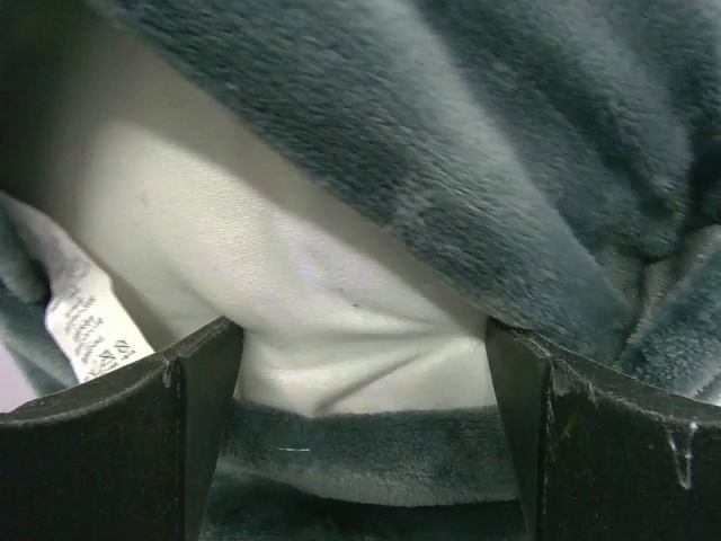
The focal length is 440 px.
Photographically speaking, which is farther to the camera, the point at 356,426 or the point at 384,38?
the point at 356,426

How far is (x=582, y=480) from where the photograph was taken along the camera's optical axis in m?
0.08

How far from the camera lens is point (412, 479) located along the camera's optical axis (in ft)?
0.44

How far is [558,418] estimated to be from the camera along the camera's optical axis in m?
0.09

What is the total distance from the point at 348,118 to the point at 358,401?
3.53 inches

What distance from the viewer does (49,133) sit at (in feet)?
0.40

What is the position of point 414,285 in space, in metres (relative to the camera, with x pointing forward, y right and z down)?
(0.128, 0.013, 0.003)

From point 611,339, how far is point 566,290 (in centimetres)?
2.8

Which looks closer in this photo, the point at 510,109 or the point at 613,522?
the point at 613,522

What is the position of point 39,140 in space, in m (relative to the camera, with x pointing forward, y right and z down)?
(0.124, -0.093, -0.039)

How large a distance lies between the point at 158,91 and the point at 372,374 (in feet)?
0.33

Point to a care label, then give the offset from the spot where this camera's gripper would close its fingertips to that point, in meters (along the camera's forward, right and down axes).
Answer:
(90, 327), offset (-0.023, -0.079, -0.001)

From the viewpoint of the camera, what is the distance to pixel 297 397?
14.1 cm

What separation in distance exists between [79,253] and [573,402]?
140mm

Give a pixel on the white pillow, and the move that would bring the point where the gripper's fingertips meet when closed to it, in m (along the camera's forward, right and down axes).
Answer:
(316, 282), offset (-0.024, -0.014, -0.014)

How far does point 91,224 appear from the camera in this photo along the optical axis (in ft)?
0.43

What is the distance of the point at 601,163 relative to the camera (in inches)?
4.75

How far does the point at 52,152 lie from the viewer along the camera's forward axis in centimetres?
12.5
